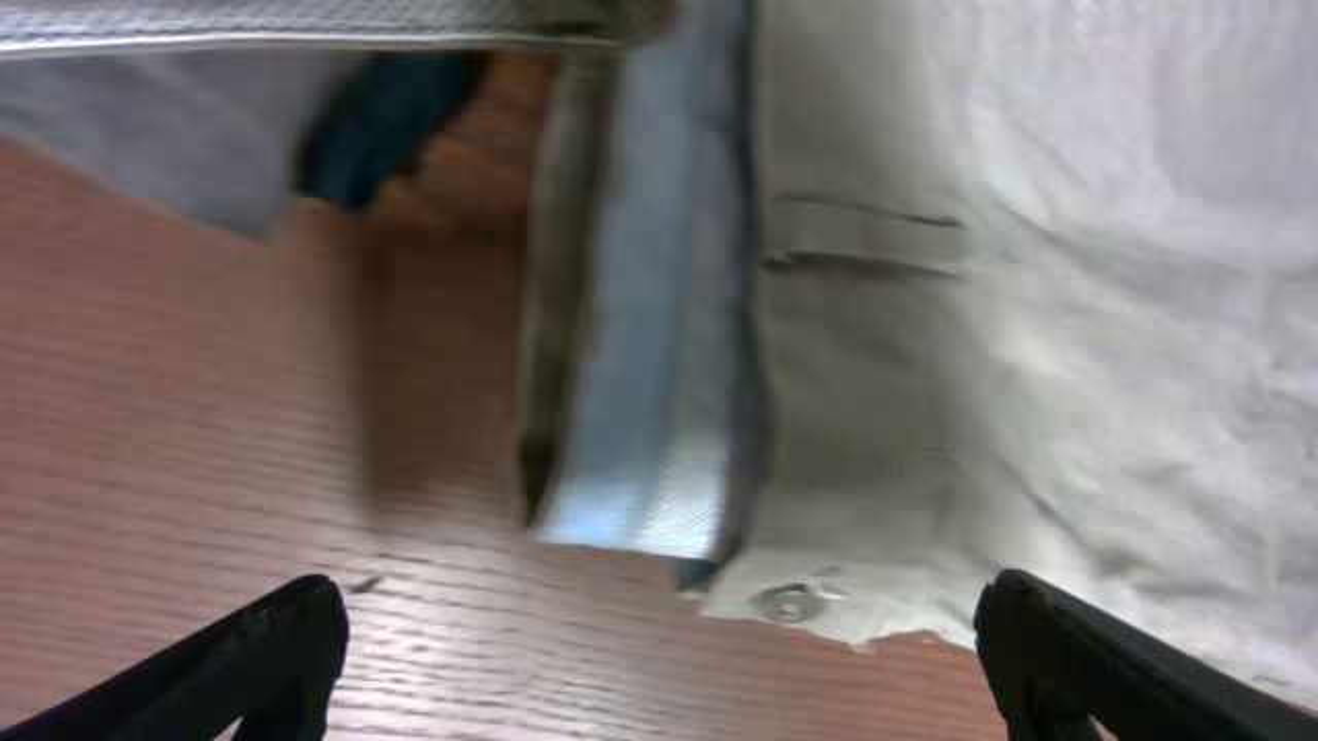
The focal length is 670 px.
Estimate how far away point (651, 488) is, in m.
0.136
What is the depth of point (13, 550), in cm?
14.2
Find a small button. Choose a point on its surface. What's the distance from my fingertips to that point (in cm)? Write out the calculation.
Where the fingertips would meet: at (658, 607), depth: about 9.5 cm
Small button: at (789, 606), depth: about 14.8 cm
Ahead = object depth - fingertip depth = 14.8 - 9.5 = 5.3 cm
Right of the fingertips: about 2.9 cm
Down from the fingertips: about 1.8 cm
Straight-line distance = sqrt(ahead^2 + right^2 + down^2) = sqrt(5.3^2 + 2.9^2 + 1.8^2) = 6.3 cm
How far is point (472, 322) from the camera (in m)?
0.162
